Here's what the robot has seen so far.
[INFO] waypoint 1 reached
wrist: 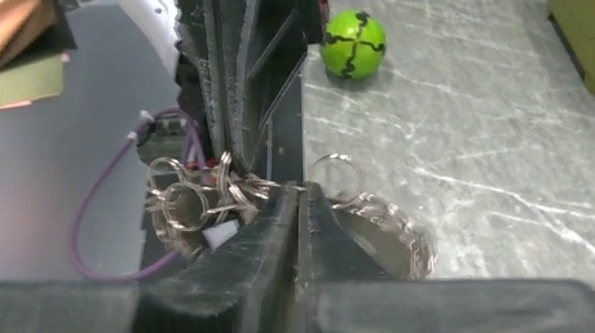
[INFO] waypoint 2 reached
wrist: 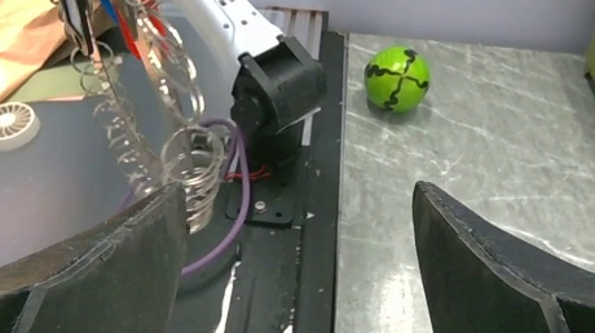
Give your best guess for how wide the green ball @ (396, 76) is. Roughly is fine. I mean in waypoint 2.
Approx. 8cm
